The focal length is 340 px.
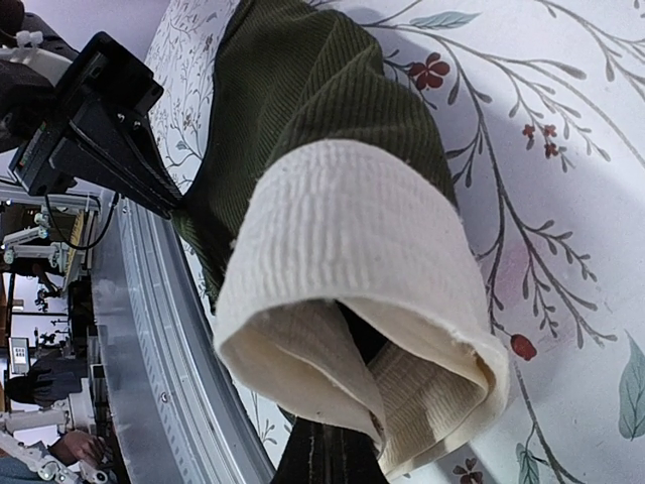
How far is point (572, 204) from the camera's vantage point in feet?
0.24

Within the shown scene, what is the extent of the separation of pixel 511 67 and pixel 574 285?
2.58 inches

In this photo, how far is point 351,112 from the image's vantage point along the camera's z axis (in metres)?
0.09

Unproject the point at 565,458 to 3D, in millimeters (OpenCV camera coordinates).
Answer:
(65, 59, 63)

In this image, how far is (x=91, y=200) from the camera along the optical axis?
26.94 inches

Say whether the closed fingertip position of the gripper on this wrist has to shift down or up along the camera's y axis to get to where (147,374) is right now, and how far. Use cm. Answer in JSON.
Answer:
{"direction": "down", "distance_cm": 9.3}

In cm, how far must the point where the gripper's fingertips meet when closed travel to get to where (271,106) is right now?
13.2

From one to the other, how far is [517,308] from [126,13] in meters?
0.74

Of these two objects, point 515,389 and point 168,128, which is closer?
point 515,389

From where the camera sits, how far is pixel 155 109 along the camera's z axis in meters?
0.38

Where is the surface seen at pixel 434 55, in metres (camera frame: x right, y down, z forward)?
(0.039, -0.064, 0.104)

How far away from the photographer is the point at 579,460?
2.38 inches

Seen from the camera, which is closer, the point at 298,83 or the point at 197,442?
the point at 298,83

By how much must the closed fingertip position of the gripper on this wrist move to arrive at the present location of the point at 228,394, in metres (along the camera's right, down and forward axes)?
(-0.068, 0.055, 0.123)

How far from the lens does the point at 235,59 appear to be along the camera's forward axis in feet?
0.58

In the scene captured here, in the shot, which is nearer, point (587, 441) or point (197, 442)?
point (587, 441)

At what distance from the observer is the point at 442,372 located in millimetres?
86

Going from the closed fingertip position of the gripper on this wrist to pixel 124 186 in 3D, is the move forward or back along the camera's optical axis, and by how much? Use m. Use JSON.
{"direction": "forward", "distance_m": 0.067}

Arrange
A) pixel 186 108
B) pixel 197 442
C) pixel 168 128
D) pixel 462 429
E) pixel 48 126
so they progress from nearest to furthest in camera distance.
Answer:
pixel 462 429, pixel 48 126, pixel 197 442, pixel 186 108, pixel 168 128

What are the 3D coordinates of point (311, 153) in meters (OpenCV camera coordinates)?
(-0.002, -0.017, 0.066)

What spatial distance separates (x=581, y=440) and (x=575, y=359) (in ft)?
0.08

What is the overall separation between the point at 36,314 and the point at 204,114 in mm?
3875

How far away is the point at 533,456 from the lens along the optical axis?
2.77 inches

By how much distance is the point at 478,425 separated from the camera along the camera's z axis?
0.08 meters

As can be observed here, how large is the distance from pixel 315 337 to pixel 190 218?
131 millimetres

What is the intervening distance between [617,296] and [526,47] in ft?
0.24

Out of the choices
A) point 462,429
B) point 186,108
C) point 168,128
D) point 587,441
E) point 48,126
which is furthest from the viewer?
point 168,128
